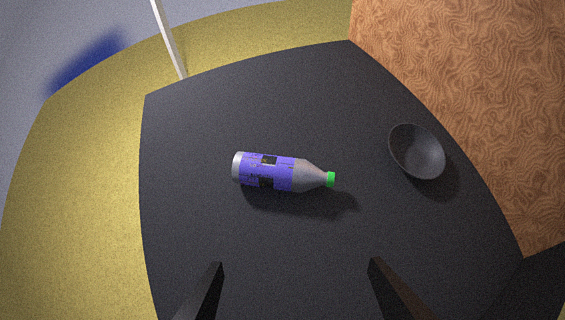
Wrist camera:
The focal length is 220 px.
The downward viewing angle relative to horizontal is 57 degrees.
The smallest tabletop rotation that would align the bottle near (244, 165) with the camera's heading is 77 degrees.
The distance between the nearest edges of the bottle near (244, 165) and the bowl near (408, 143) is 14 cm.
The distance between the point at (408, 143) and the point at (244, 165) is 40 cm.
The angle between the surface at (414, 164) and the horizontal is 0 degrees.
